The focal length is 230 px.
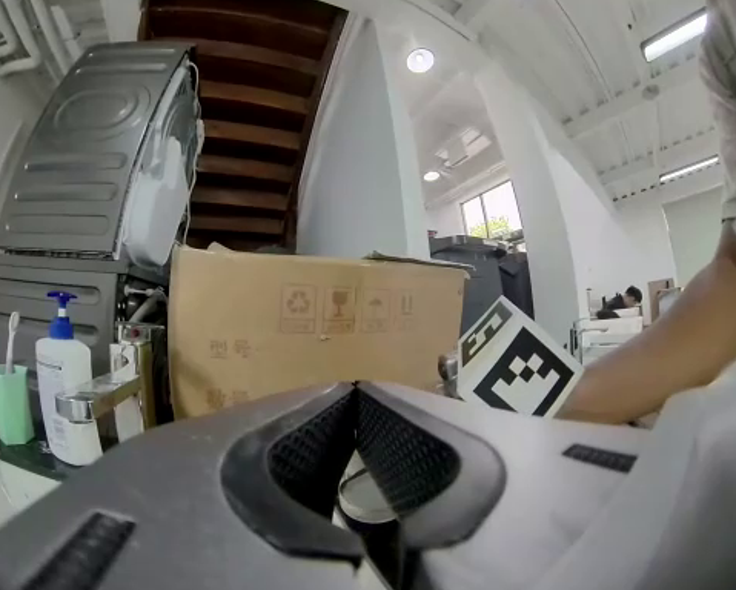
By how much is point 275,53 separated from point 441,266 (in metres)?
1.782

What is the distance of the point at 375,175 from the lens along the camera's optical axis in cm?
88.3

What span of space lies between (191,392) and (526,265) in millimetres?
1627

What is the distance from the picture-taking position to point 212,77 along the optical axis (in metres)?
0.963

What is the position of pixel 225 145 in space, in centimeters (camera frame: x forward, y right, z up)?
(136.3, -110.2, 113.1)

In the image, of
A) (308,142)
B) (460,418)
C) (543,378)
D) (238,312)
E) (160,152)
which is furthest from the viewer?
(308,142)

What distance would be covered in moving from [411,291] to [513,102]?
1566mm

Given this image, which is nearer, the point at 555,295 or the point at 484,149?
the point at 555,295

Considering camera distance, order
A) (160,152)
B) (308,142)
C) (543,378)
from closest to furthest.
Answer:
(543,378) → (160,152) → (308,142)

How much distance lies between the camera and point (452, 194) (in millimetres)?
6022

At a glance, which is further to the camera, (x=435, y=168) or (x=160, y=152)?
(x=435, y=168)

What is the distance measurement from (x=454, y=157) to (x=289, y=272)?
608.7 cm

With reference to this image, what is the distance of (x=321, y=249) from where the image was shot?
1.461 meters

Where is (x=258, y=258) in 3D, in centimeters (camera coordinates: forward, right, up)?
(29.2, -14.8, 4.7)

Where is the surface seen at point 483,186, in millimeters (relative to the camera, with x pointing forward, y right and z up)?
(5517, 3172, 2844)

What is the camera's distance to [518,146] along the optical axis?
1081 millimetres

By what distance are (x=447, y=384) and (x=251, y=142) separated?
1.925 metres

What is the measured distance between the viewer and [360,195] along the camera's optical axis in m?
1.007

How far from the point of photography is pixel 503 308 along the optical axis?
0.584 ft

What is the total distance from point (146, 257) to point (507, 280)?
1.773 metres

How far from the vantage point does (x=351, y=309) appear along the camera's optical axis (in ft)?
1.163

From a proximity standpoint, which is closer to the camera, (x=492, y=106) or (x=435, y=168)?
(x=492, y=106)

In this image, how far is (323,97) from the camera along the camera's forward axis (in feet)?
4.277
